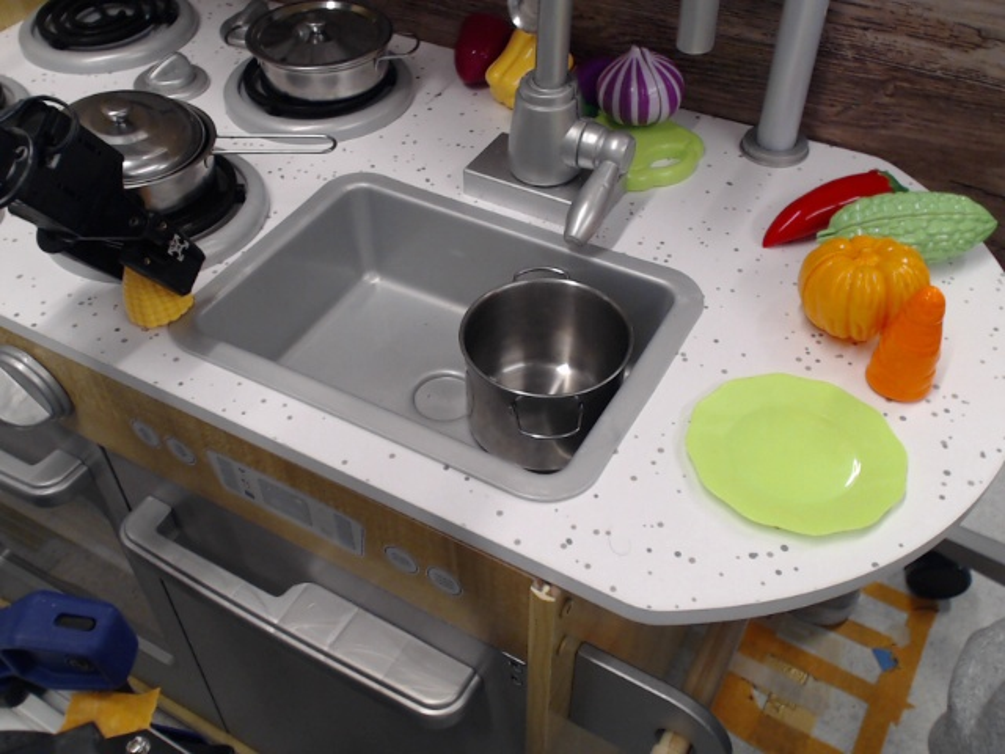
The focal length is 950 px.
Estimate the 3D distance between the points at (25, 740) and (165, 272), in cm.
28.0
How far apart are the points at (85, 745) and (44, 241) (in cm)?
35.4
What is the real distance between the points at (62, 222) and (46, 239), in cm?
5.2
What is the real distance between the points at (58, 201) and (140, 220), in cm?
3.7
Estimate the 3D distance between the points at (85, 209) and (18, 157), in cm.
4.1
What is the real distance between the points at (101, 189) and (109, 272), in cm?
7.2
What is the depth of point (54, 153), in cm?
44.2
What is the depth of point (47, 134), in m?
0.437
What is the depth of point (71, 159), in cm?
45.1
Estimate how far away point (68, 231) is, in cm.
46.8
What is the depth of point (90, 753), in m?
0.217
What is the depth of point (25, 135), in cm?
43.5
